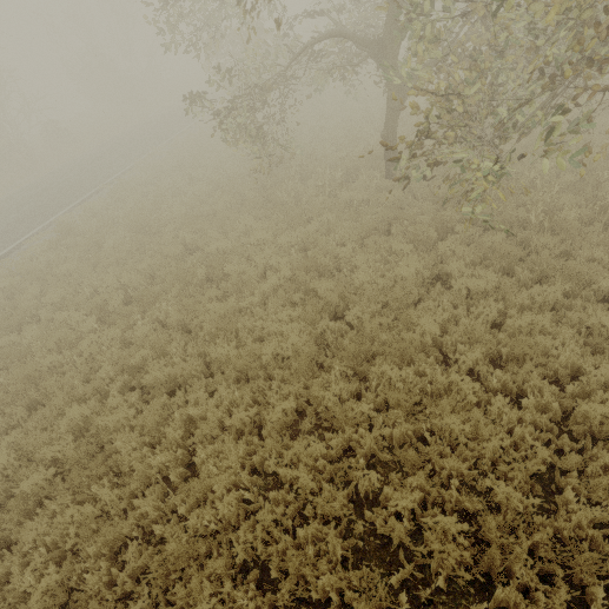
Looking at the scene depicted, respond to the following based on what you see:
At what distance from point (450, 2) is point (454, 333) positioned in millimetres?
5577

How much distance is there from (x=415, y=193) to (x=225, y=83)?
60.4 feet

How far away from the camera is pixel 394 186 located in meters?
11.9

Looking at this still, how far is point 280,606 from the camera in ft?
14.0

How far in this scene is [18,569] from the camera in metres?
5.08

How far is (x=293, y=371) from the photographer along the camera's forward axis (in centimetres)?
648

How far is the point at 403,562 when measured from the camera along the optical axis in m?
4.25

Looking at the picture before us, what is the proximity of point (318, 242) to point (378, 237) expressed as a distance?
4.98 ft

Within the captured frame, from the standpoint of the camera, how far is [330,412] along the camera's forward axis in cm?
605

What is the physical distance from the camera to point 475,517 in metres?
4.53

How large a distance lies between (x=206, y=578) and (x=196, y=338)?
16.0ft

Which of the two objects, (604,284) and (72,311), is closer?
(604,284)

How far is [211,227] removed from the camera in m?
11.9

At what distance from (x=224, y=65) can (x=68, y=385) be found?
76.4ft

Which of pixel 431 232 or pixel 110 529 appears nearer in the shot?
pixel 110 529

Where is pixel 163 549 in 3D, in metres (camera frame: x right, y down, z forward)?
(-1.85, 3.22, 4.84)

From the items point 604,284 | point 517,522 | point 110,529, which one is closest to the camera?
point 517,522

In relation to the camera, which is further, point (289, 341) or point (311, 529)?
point (289, 341)

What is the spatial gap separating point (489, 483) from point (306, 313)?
14.4ft

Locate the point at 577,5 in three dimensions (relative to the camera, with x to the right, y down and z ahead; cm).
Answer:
(341, -371, 479)

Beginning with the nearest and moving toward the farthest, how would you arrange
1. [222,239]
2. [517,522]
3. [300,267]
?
1. [517,522]
2. [300,267]
3. [222,239]
